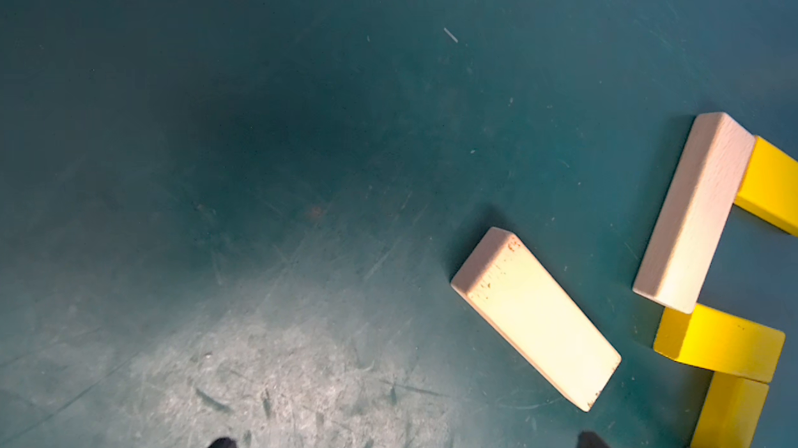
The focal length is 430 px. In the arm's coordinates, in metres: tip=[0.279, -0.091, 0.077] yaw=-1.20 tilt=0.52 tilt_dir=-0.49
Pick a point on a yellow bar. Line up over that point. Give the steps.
Yellow bar: pixel (785, 193)
Spot straight below the gripper: (340, 301)
Offset right in the image ≈ 0.231 m
Offset up in the image ≈ 0.020 m
Image right, in the arm's axes = (cos(yaw), sin(yaw)) = (cos(-1.20), sin(-1.20)) = (0.362, -0.932)
Image up, in the arm's axes = (-sin(yaw), cos(yaw)) = (0.932, 0.362)
Move = offset right × image right + offset up × image up = 0.231 × (0.362, -0.932) + 0.020 × (0.932, 0.362) = (0.102, -0.208) m
New position = tip + move = (0.279, -0.091) + (0.102, -0.208) = (0.381, -0.299) m
Distance to move = √(0.102² + (-0.208)²) = 0.232 m
Lined up before the move (within 0.02 m)? 0.232 ≥ 0.02, so no
